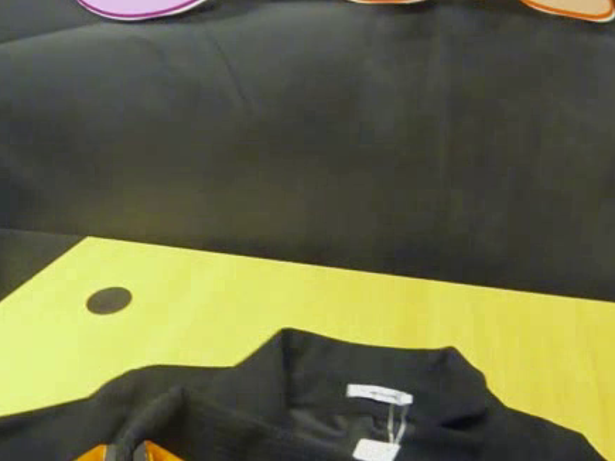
Which lies at the greater depth: the surface at (x=115, y=239) or the surface at (x=502, y=161)? Reply in plain English. Answer: The surface at (x=115, y=239) sits farther back.
Please tell me the depth of the surface at (x=331, y=64) as seen from the camera. Reply in plain English. Answer: Roughly 50.8 centimetres.
The surface at (x=47, y=44) from the surface at (x=286, y=75), distance? Reply in plain English. Answer: They're about 34.7 centimetres apart.
Give the depth of the surface at (x=47, y=44) relative to the camera. Reply in plain English. Answer: About 55.1 centimetres.
Estimate the camera's range to the surface at (x=269, y=72). Reply in plain English. Answer: I'd say 52.7 centimetres.
How far is the surface at (x=388, y=181) from me, looking through this camera? Reply in plain English. Answer: It's about 55.0 centimetres away.
Under 70 centimetres from the camera, the surface at (x=286, y=75)? Answer: Yes.
